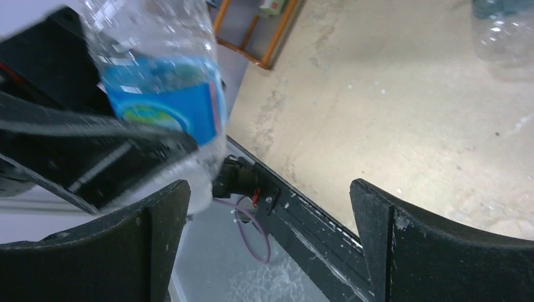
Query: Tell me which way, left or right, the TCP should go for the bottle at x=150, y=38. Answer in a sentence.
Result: Measured against the claw, the bottle at x=150, y=38 lies left.
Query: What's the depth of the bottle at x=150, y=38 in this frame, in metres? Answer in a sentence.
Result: From the viewpoint of this photo, the bottle at x=150, y=38 is 0.128 m away.
